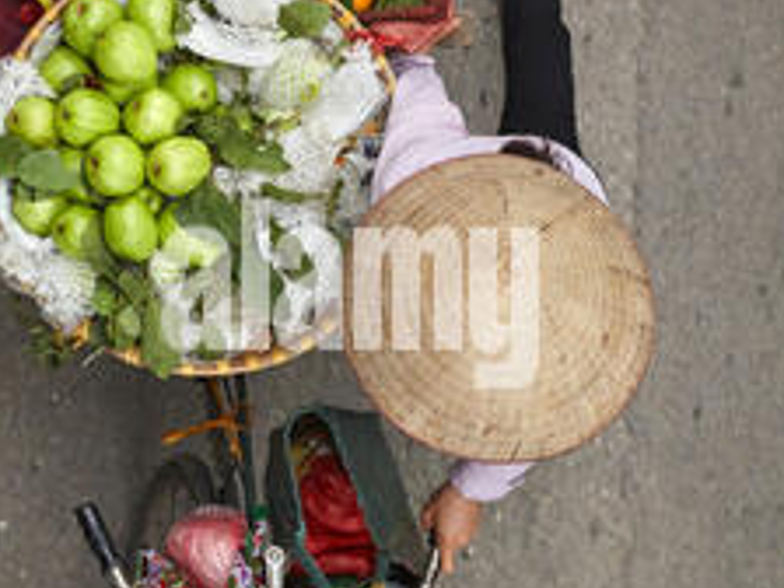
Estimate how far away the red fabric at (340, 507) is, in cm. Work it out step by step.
Opposite edges: (311, 449), (356, 582)
True size ~ 26.4 cm
Size in the image = sqrt((356 - 311)**2 + (582 - 449)**2) = 140 px
Focal length ~ 1240 px
Depth = focal length * true size / size in the image = 1240 * 26.4 / 140 = 233.8 cm
